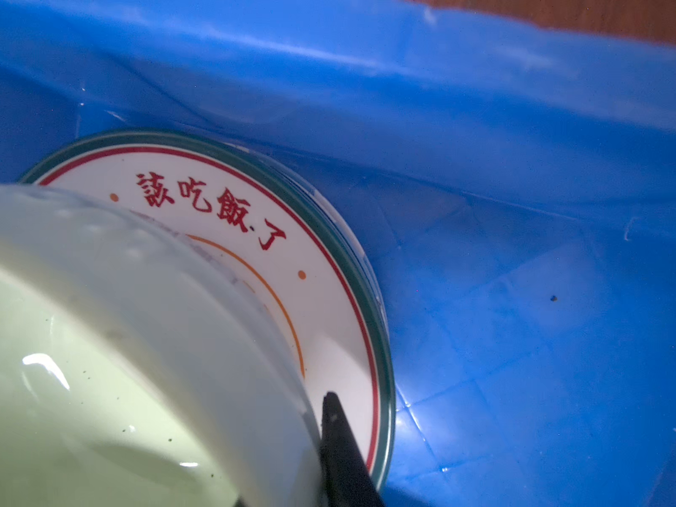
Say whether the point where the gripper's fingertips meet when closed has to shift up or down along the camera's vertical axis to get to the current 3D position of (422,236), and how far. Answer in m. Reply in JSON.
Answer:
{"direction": "up", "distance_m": 0.056}

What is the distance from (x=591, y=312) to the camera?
0.144 m

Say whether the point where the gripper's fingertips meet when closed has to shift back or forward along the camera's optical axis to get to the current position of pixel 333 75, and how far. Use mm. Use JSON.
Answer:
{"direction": "back", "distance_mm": 41}

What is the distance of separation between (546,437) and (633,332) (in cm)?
6.0

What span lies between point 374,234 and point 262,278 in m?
0.060

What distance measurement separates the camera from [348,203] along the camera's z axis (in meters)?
0.143

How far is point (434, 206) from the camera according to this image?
0.141 meters

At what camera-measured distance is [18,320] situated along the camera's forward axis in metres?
0.096

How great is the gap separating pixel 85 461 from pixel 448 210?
19.6 cm

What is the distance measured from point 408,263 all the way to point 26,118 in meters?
0.198

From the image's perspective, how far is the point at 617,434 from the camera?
0.494 feet

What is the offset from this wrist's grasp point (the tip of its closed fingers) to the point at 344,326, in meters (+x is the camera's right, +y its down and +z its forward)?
(0.014, -0.023, 0.014)

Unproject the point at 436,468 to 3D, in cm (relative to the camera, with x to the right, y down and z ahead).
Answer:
(5.1, 10.6, 15.9)

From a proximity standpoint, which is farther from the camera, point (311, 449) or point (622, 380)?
point (622, 380)

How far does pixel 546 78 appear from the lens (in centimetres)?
4.9

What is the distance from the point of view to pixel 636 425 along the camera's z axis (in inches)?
5.89

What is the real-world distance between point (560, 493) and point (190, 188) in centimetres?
22.2

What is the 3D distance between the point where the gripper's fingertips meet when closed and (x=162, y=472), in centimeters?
8.3

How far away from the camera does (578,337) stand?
0.477ft

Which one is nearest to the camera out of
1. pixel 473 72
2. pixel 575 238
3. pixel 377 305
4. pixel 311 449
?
pixel 473 72

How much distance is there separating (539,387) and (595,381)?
0.023 m

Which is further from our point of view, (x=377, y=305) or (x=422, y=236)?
(x=422, y=236)

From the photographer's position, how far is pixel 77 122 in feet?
0.467

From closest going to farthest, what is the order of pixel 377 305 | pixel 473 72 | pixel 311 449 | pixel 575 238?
1. pixel 473 72
2. pixel 311 449
3. pixel 377 305
4. pixel 575 238

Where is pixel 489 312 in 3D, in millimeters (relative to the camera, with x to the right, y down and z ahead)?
(71, 27, 146)

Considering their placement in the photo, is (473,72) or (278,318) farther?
(278,318)

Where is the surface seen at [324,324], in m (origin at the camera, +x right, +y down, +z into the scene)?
(-0.006, 0.026, 0.111)
